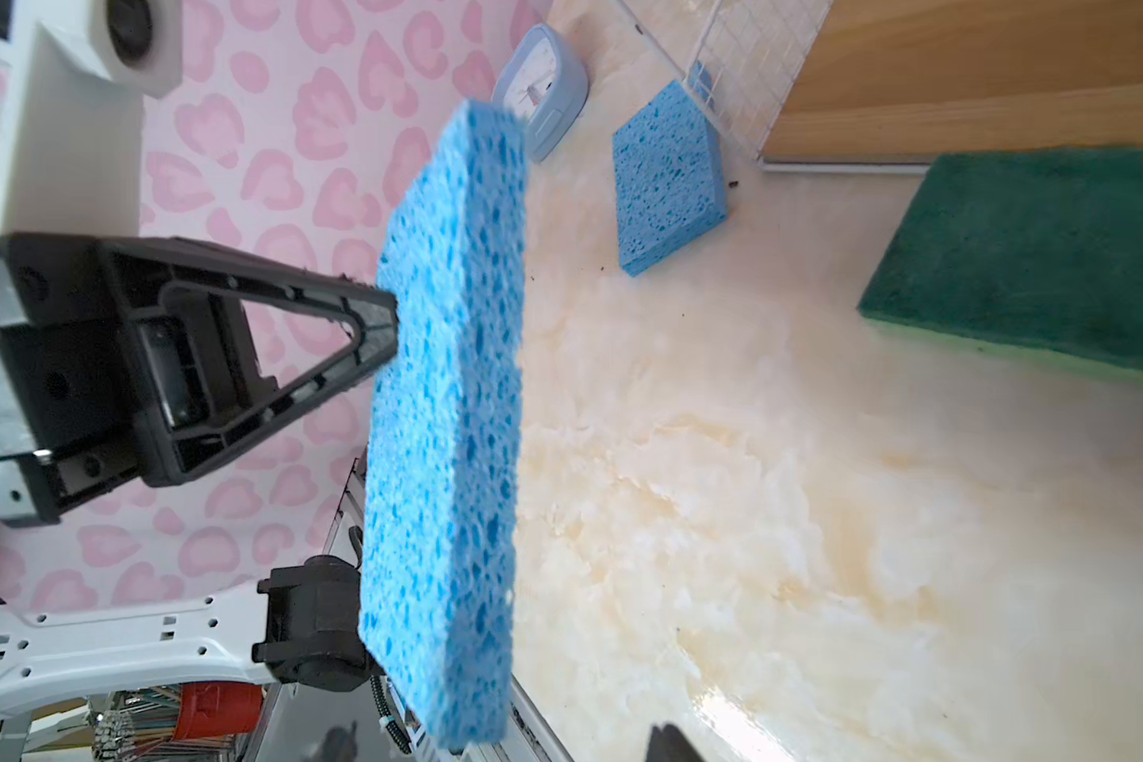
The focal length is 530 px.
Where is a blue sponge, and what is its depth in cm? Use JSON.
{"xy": [440, 491], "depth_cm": 11.7}
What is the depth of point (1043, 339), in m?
0.192
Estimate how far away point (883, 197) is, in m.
0.266
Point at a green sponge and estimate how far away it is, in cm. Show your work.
Location: (1080, 253)
Edges: (1060, 149), (1060, 354)
Size in pixels = 354 - 149 = 205 px
Actual size ~ 7.5 cm
Distance = focal length * actual size / size in pixels = 530 * 7.5 / 205 = 19.4 cm
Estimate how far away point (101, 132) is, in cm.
16.1
